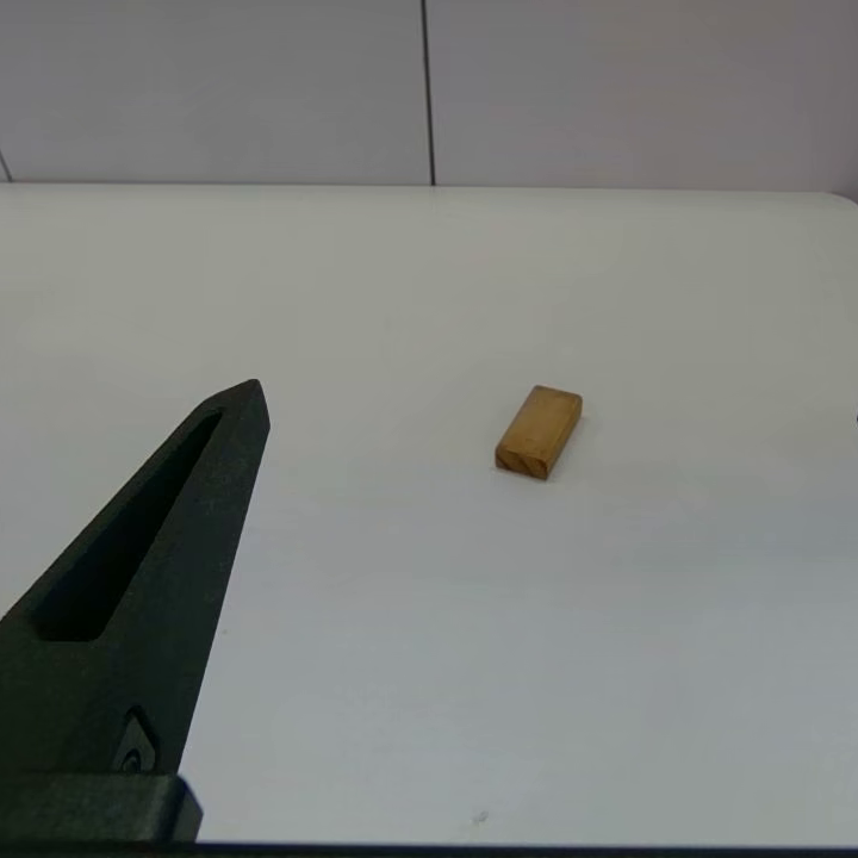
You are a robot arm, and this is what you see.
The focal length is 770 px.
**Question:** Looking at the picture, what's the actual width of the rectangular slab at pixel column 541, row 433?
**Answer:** Around 3.0 cm

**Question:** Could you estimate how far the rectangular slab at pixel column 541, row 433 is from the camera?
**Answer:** Around 37.6 cm

